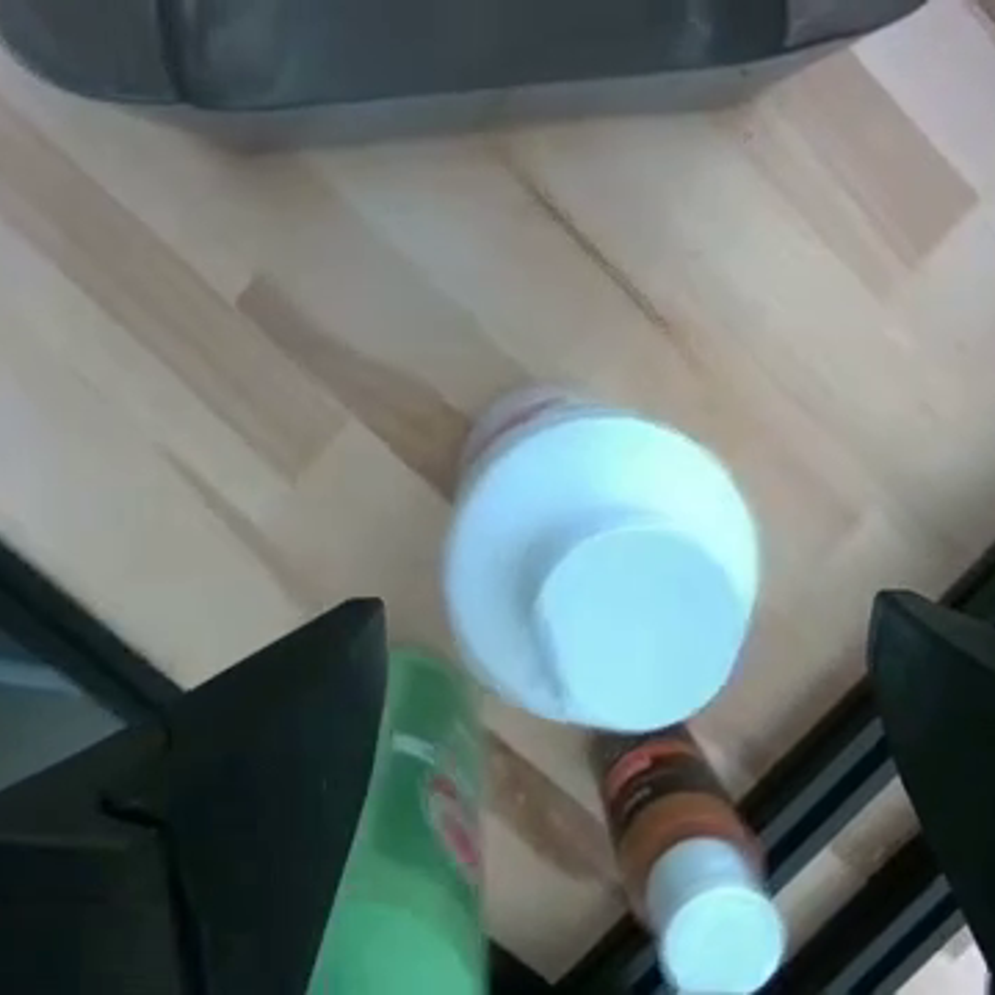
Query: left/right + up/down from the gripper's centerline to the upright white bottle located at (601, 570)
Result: 0.6 cm to the left and 0.8 cm up.
